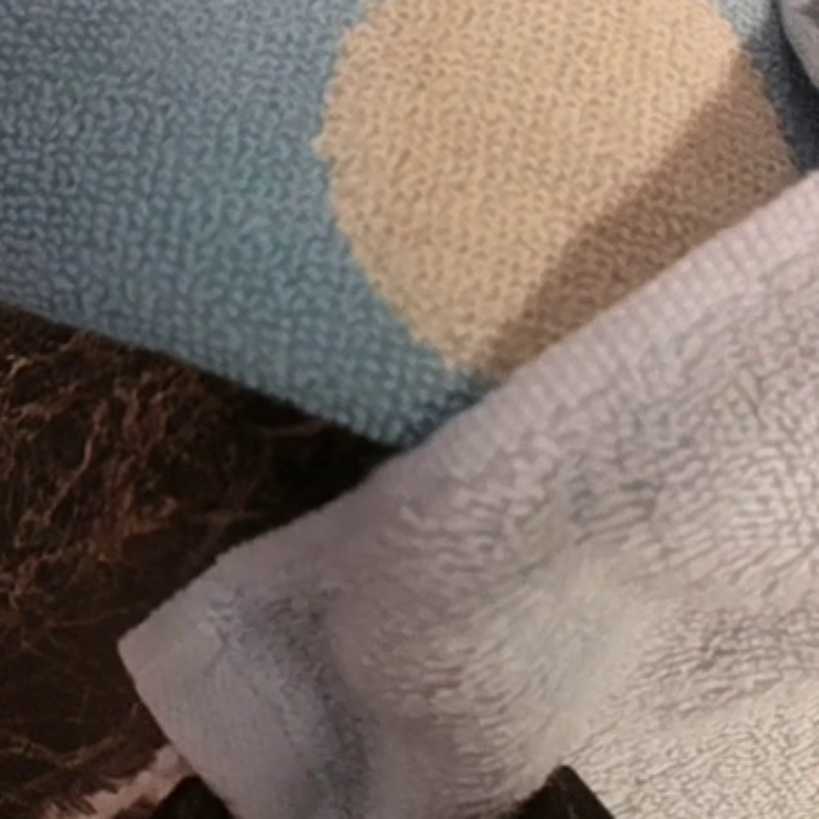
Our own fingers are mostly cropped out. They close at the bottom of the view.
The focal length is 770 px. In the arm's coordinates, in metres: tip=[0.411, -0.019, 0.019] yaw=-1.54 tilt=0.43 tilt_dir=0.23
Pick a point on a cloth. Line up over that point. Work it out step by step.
Cloth: at (744, 565)
Where the gripper would land: (378, 807)
Offset right in the image ~ 0.037 m
Offset up in the image ~ 0.038 m
Image right, in the arm's axes = (cos(yaw), sin(yaw)) = (cos(-1.54), sin(-1.54)) = (0.031, -1.000)
Image up, in the arm's axes = (-sin(yaw), cos(yaw)) = (1.000, 0.031)
Move = offset right * image right + offset up * image up = 0.037 * (0.031, -1.000) + 0.038 * (1.000, 0.031) = (0.039, -0.036) m
Goal = tip + move = (0.411, -0.019) + (0.039, -0.036) = (0.450, -0.055) m
Distance to move = sqrt(0.039**2 + (-0.036)**2) = 0.053 m
Already lined up (within 0.02 m)? 0.053 >= 0.02, so no
